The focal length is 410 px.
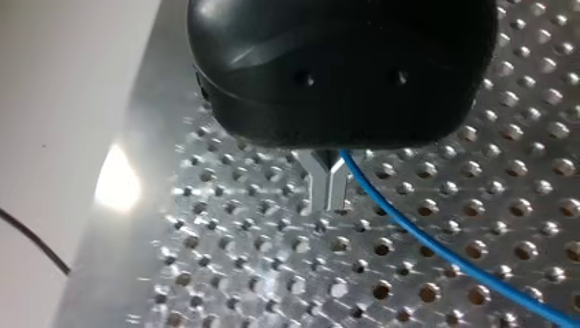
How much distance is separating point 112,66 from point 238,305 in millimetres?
220

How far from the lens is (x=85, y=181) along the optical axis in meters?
0.28

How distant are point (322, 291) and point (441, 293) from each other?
0.05m

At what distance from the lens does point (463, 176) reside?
8.03 inches

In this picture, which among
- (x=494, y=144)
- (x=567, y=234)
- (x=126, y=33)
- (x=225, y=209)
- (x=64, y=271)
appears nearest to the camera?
(x=567, y=234)

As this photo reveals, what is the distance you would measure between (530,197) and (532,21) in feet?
0.35

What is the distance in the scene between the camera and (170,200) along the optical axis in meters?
0.24

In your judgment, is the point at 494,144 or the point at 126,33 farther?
the point at 126,33

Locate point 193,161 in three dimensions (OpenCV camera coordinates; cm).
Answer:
(-6.1, -0.9, 25.2)

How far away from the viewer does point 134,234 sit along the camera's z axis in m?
0.24

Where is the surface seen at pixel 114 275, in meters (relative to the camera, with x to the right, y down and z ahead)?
(-0.100, 0.055, 0.231)

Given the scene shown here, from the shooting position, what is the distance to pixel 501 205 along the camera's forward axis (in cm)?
19.4

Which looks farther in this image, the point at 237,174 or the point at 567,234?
the point at 237,174

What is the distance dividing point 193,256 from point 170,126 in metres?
0.09

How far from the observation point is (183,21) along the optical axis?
0.31 m

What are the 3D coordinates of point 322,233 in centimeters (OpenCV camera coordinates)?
(1.4, 2.9, 21.1)

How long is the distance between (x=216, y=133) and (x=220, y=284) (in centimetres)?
9.2

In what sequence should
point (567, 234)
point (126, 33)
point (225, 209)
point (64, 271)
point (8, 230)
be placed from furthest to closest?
point (126, 33) → point (8, 230) → point (64, 271) → point (225, 209) → point (567, 234)

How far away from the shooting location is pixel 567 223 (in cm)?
18.3

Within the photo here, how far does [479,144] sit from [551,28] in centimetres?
8.1

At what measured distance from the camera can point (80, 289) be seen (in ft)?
0.77

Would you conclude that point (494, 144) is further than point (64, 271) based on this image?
No

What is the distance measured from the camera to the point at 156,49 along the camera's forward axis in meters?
0.30
